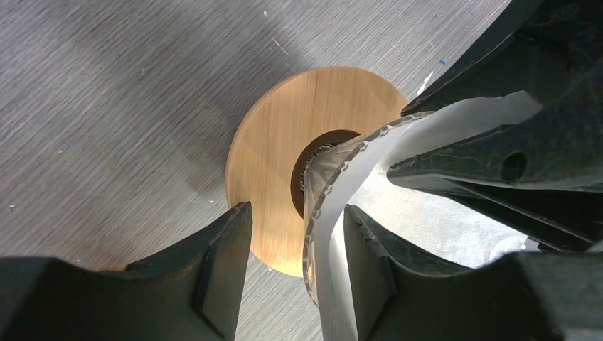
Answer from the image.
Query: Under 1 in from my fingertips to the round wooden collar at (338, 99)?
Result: no
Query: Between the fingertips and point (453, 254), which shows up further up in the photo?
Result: the fingertips
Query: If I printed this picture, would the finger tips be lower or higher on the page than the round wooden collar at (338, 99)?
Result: lower
